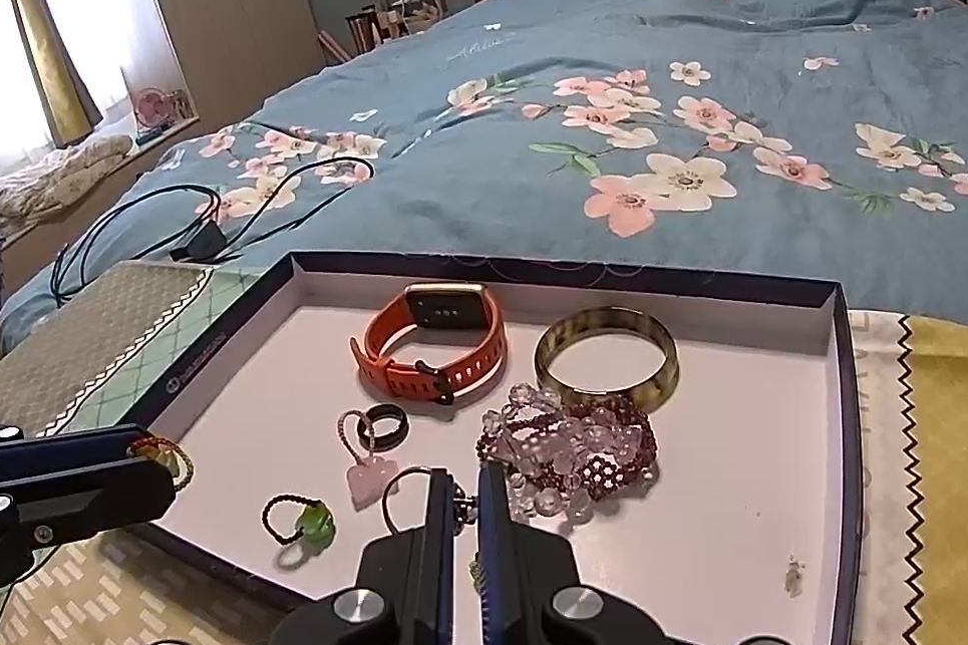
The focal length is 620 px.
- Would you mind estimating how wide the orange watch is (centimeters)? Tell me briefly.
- Somewhere near 7.0cm.
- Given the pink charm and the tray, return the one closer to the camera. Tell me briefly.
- Closer: the tray
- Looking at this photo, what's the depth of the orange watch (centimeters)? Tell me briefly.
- Estimated at 30.1cm.
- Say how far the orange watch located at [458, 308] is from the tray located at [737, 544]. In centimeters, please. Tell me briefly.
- Estimated: 17.2cm.
